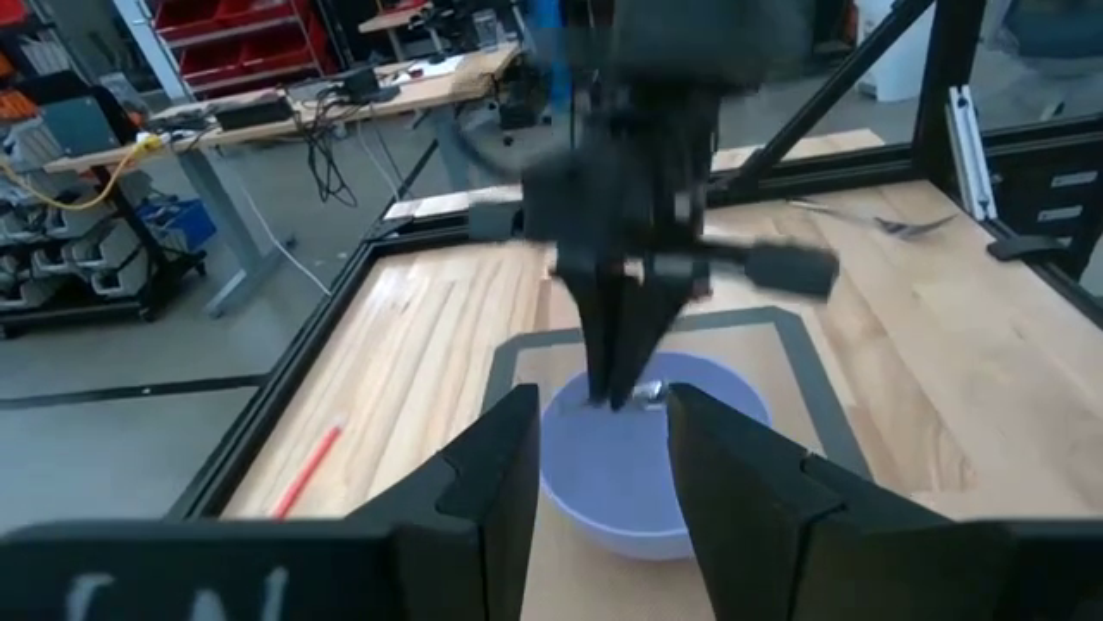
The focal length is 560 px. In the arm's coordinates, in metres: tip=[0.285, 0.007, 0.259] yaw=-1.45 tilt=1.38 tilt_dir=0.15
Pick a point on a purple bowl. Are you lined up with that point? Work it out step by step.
Purple bowl: pixel (607, 480)
Going straight down, the gripper lands: below the image
Error right in the image ≈ -0.016 m
Error up in the image ≈ 0.190 m
Image right, in the arm's axes = (cos(yaw), sin(yaw)) = (cos(-1.45), sin(-1.45)) = (0.121, -0.993)
Image up, in the arm's axes = (-sin(yaw), cos(yaw)) = (0.993, 0.121)
Move = error right × image right + error up × image up = -0.016 × (0.121, -0.993) + 0.190 × (0.993, 0.121) = (0.187, 0.039) m
New position = tip + move = (0.285, 0.007) + (0.187, 0.039) = (0.472, 0.046) m
Length of the move = √(0.187² + 0.039²) = 0.191 m
Lined up (within 0.02 m)? 0.191 ≥ 0.02, so no
